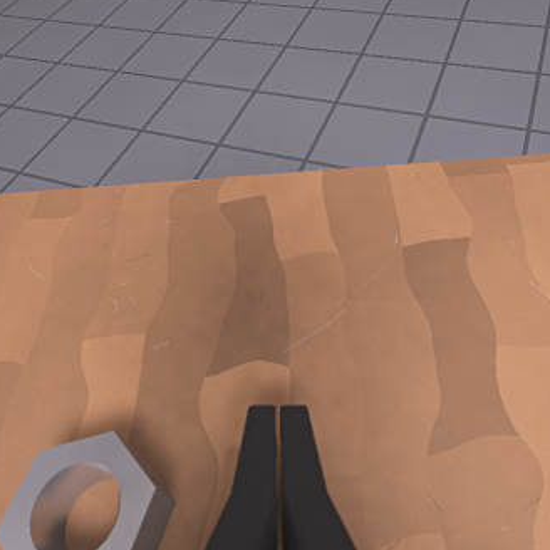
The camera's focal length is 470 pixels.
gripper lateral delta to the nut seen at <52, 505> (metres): 0.06 to the left
